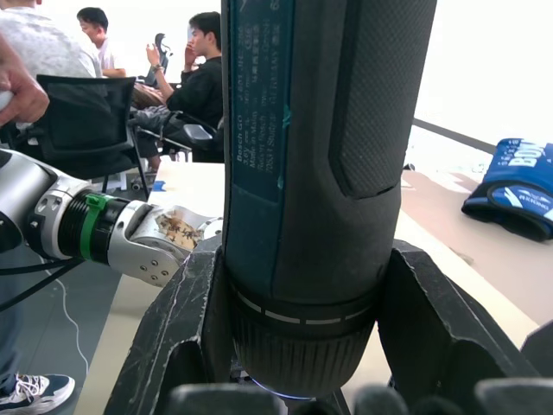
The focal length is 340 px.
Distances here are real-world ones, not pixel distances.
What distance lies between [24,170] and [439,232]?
1.621 feet

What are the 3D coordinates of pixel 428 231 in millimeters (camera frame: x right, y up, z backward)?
(214, -35, -493)

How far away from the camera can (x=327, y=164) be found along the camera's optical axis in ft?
0.188

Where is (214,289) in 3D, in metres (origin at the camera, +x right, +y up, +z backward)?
(-0.013, -0.016, -0.067)

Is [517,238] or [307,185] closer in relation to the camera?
[307,185]

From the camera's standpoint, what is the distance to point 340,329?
74 mm

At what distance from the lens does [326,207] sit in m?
0.060

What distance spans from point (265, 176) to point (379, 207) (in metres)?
0.022

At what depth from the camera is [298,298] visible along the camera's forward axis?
0.069m

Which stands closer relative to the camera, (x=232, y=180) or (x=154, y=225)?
(x=232, y=180)

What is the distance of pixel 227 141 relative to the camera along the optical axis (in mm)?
64

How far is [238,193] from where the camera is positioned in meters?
0.066

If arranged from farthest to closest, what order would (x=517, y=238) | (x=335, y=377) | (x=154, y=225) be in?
(x=517, y=238)
(x=154, y=225)
(x=335, y=377)

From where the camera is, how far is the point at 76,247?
0.266 metres

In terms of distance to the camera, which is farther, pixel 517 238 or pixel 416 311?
pixel 517 238

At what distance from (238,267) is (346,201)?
2.7 centimetres

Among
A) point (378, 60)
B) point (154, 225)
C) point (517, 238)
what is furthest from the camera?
point (517, 238)

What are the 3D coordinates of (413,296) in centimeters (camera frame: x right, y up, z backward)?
(2.7, -1.8, -6.8)

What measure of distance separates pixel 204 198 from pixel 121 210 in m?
0.238

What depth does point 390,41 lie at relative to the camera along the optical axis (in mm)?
54

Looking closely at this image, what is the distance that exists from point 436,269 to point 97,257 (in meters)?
0.266

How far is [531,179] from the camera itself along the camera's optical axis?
0.570m

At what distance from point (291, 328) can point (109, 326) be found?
0.827ft
